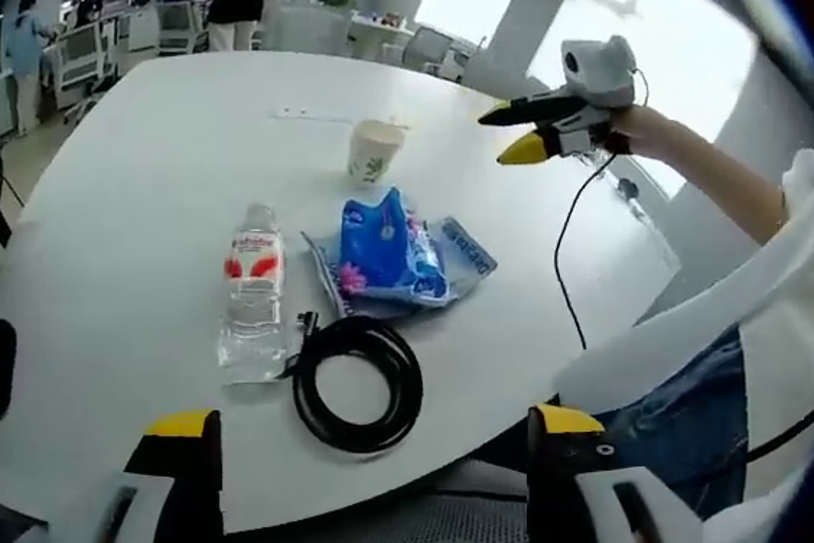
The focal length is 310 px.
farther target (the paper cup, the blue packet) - the paper cup
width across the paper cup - 5.8cm
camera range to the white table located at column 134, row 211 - 27.6cm
